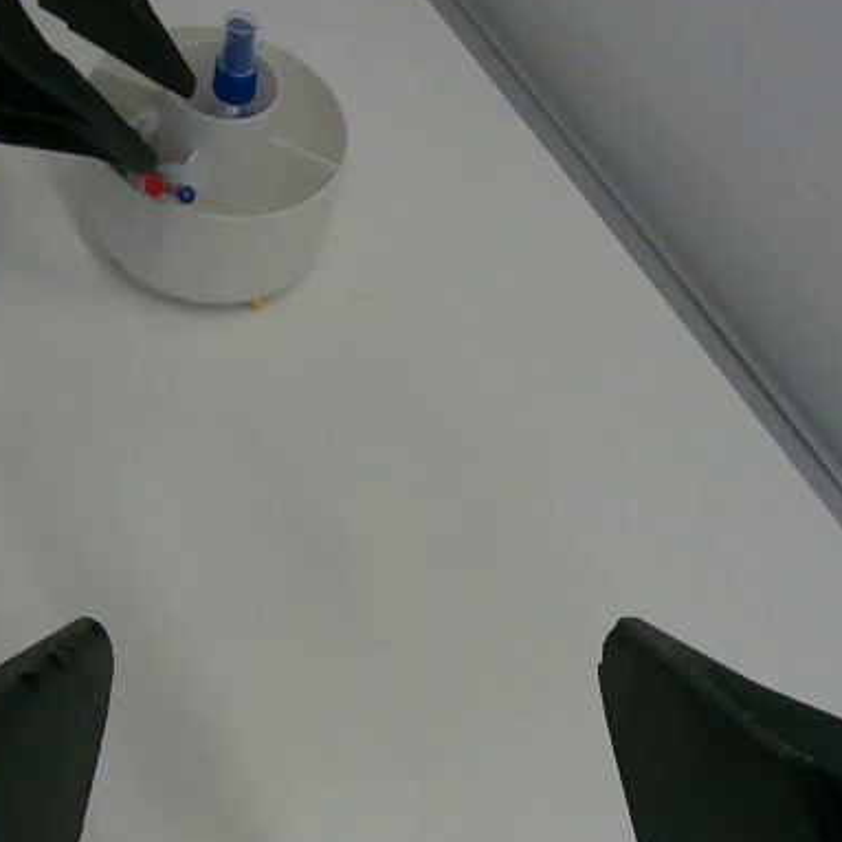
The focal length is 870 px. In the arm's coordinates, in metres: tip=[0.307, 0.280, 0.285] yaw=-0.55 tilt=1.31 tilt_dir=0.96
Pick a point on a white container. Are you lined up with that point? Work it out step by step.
White container: at (231, 247)
Going straight down, the gripper lands at: (217, 831)
Offset right in the image ≈ -0.018 m
Offset up in the image ≈ 0.292 m
Image right, in the arm's axes = (cos(yaw), sin(yaw)) = (cos(-0.55), sin(-0.55)) = (0.853, -0.523)
Image up, in the arm's axes = (-sin(yaw), cos(yaw)) = (0.523, 0.853)
Move = offset right · image right + offset up · image up = -0.018 · (0.853, -0.523) + 0.292 · (0.523, 0.853) = (0.137, 0.258) m
Goal = tip + move = (0.307, 0.280) + (0.137, 0.258) = (0.444, 0.538) m
Distance to move = √(0.137² + 0.258²) = 0.292 m
Lined up (within 0.02 m)? 0.292 ≥ 0.02, so no
